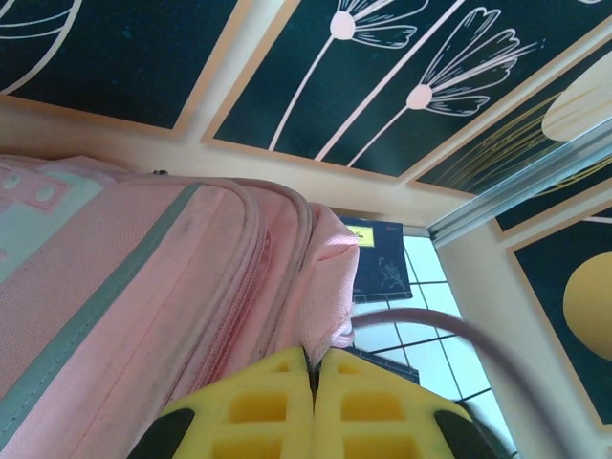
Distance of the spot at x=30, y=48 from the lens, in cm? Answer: Estimated at 26.7 cm.
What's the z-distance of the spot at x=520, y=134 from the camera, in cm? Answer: Roughly 56.5 cm from the viewpoint.
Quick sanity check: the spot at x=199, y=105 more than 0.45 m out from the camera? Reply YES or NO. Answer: NO.
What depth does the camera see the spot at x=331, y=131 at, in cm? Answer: It's roughly 44.1 cm from the lens.
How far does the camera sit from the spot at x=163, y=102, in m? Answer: It's roughly 0.341 m from the lens.
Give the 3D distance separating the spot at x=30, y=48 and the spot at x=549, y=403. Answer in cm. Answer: Roughly 86.0 cm in a straight line.
